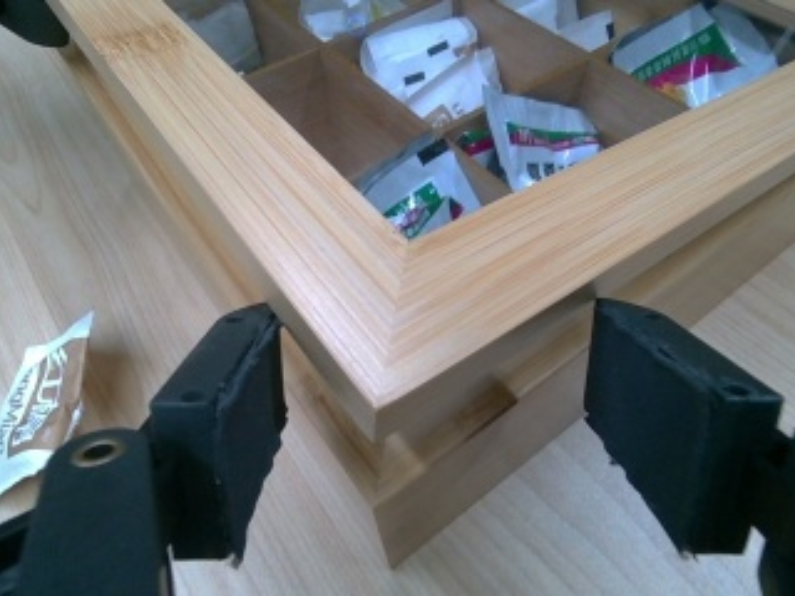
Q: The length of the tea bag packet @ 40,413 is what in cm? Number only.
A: 6.2
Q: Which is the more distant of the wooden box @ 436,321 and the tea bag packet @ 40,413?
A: tea bag packet
